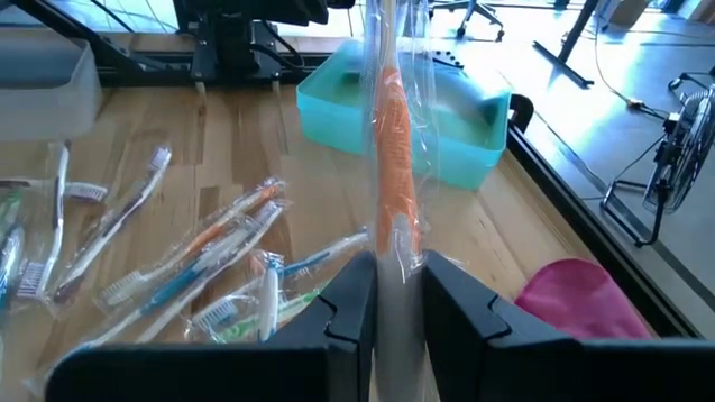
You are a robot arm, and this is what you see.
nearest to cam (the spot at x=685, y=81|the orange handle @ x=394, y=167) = The orange handle @ x=394, y=167.
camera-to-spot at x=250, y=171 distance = 41.8cm.
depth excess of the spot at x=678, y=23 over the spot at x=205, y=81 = 363.4cm.
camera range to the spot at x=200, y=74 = 51.2cm.
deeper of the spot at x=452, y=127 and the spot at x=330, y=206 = The spot at x=452, y=127.
